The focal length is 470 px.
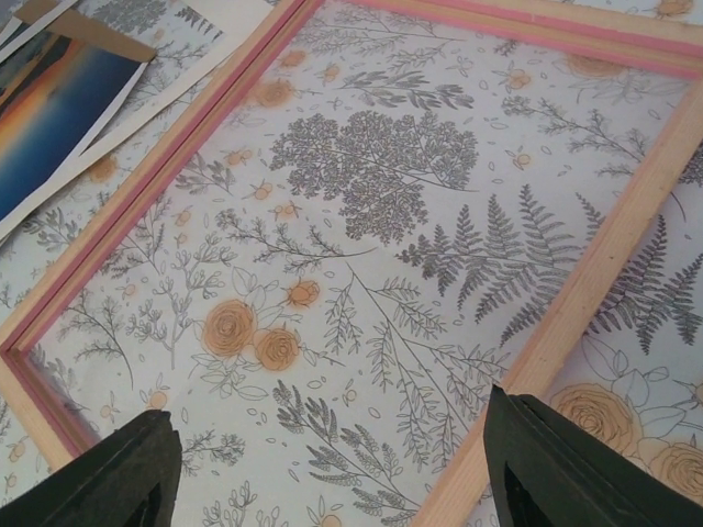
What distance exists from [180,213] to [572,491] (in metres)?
0.349

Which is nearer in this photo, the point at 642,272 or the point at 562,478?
the point at 562,478

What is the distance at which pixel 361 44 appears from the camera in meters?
0.389

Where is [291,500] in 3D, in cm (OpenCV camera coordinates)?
(-3.3, 12.9, 25.3)

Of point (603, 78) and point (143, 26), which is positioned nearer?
point (603, 78)

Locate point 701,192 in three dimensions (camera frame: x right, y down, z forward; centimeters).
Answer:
(18.8, -3.8, 26.5)

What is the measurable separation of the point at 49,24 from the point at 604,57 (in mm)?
610

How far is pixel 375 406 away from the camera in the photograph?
0.263 meters

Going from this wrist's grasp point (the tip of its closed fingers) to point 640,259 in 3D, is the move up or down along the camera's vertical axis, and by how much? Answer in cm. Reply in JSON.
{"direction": "up", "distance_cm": 3.7}

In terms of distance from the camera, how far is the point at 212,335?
31.0cm

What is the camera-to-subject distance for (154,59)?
1.530ft

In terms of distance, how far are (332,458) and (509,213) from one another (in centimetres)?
17.6

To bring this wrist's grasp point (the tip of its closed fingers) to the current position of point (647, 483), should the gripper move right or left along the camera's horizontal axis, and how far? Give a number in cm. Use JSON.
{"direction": "right", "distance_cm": 4.2}

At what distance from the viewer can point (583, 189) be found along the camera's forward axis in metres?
0.284

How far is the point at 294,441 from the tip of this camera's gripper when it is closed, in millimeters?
186

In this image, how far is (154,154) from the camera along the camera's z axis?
0.372m

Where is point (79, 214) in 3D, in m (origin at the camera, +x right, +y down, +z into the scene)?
(-0.240, -0.043, 0.399)

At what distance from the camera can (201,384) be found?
297 mm

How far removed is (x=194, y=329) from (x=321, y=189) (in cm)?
13.2

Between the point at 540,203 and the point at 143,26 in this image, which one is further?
the point at 143,26

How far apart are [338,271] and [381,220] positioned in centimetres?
4.5

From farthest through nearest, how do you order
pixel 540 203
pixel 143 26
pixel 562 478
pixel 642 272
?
pixel 143 26 > pixel 540 203 > pixel 642 272 > pixel 562 478

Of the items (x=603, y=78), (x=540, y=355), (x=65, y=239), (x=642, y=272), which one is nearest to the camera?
(x=540, y=355)

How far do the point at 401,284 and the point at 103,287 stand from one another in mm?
233

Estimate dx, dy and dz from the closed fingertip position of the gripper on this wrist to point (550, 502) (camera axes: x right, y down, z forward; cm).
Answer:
(3.6, 0.3, -1.9)

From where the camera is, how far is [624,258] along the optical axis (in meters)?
0.241

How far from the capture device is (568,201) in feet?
0.929
